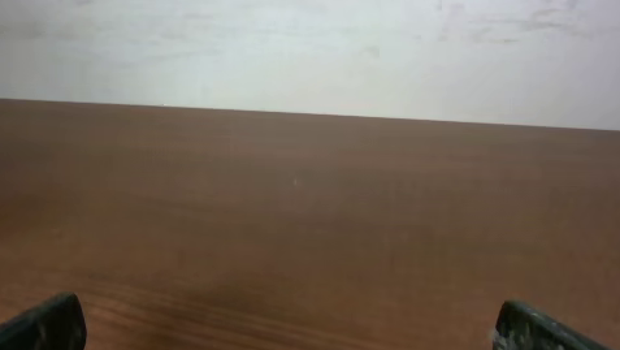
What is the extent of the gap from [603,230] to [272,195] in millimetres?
315

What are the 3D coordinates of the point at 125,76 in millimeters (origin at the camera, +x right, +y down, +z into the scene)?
(-310, -166, 693)

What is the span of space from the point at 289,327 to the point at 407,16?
0.422 m

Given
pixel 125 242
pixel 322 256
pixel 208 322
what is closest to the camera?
pixel 208 322

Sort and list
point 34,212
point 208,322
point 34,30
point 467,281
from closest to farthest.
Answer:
point 208,322 < point 467,281 < point 34,212 < point 34,30

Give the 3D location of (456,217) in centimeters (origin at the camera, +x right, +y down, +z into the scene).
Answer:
(14.1, 4.1, 41.4)

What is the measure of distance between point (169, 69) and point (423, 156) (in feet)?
1.373

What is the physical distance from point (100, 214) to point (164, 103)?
1.023ft

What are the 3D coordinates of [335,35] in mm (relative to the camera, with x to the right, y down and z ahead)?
(35, -192, 582)

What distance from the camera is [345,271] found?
0.354 metres

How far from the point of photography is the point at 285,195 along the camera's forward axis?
0.456 metres

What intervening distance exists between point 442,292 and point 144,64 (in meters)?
0.573

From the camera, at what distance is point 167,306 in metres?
0.327

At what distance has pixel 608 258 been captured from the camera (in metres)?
0.358

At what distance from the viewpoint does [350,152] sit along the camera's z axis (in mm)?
537

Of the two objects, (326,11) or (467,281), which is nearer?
(467,281)

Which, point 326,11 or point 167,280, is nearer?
point 167,280

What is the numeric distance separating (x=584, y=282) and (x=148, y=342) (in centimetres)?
33.3

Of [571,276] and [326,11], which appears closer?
[571,276]

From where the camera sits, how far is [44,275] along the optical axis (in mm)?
359

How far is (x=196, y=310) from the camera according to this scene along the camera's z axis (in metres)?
0.322

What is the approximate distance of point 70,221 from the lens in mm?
428

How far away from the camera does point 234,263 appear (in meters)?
0.367
